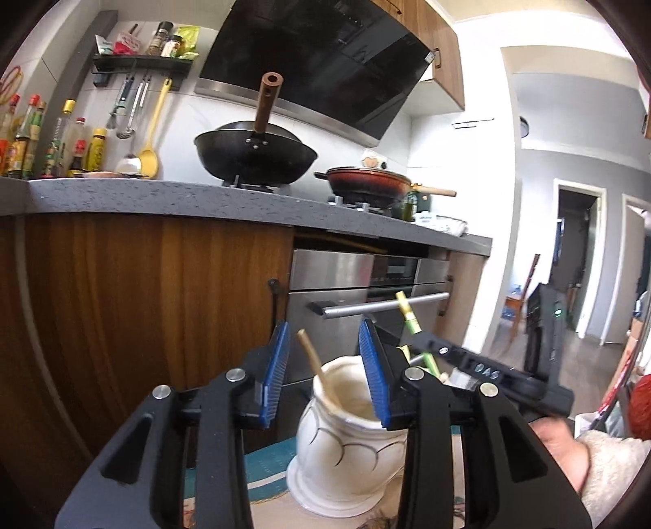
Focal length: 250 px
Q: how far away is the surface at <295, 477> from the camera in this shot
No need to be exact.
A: ~7 inches.
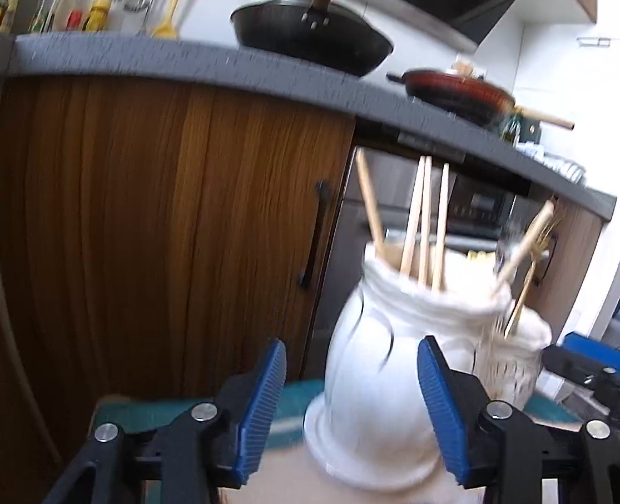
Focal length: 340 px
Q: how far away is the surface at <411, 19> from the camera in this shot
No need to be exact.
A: ~35 inches.
